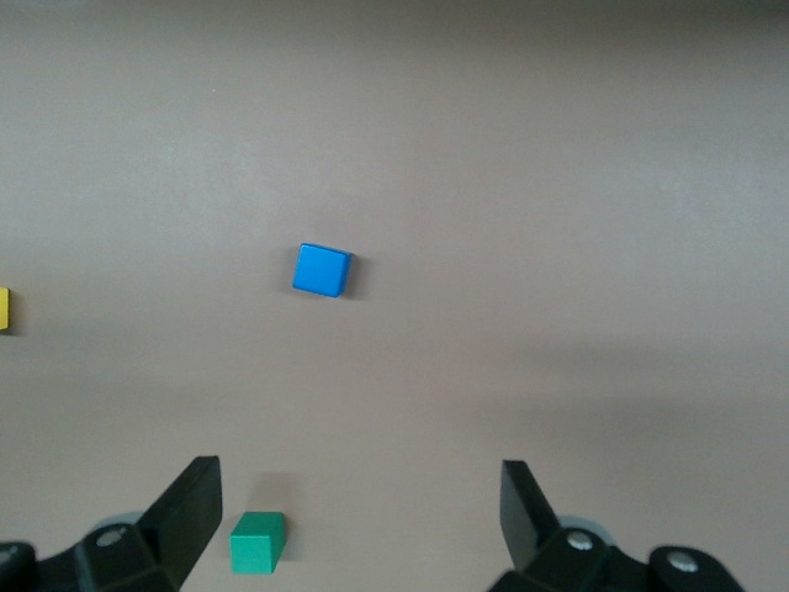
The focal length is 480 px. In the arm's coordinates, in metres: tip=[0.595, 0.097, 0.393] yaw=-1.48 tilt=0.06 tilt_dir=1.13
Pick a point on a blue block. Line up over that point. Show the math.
Blue block: at (322, 270)
Spot straight below the gripper: (403, 320)
Gap right in the image ≈ -0.085 m
Gap up in the image ≈ 0.060 m
Image right, in the arm's axes = (cos(yaw), sin(yaw)) = (cos(-1.48), sin(-1.48)) = (0.091, -0.996)
Image up, in the arm's axes = (-sin(yaw), cos(yaw)) = (0.996, 0.091)
Move = gap right · image right + gap up · image up = -0.085 · (0.091, -0.996) + 0.060 · (0.996, 0.091) = (0.052, 0.090) m
Target = tip + move = (0.595, 0.097) + (0.052, 0.090) = (0.647, 0.187) m
Length of the move = √(0.052² + 0.090²) = 0.104 m
Lined up before the move (within 0.02 m)? 0.104 ≥ 0.02, so no
